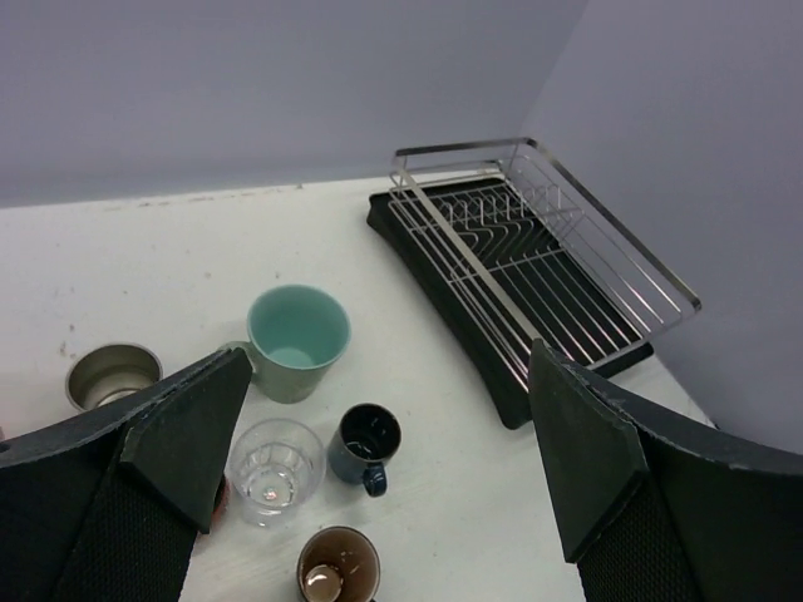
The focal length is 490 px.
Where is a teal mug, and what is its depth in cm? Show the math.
Pixel: (299, 329)
Endpoints: (254, 383), (325, 293)
Size in the image = √((325 − 254)² + (383 − 293)²) = 115 px
Physical size ≈ 12.5 cm
Distance = focal length × physical size ÷ size in the image = 490 × 12.5 ÷ 115 = 53.3 cm
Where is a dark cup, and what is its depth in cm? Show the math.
Pixel: (366, 439)
Endpoints: (353, 484), (376, 406)
Size in the image = √((376 − 353)² + (484 − 406)²) = 81 px
Physical size ≈ 8.4 cm
Distance = focal length × physical size ÷ size in the image = 490 × 8.4 ÷ 81 = 50.8 cm
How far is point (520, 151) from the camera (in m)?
1.04
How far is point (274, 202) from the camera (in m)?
0.76
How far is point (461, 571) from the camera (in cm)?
50.5
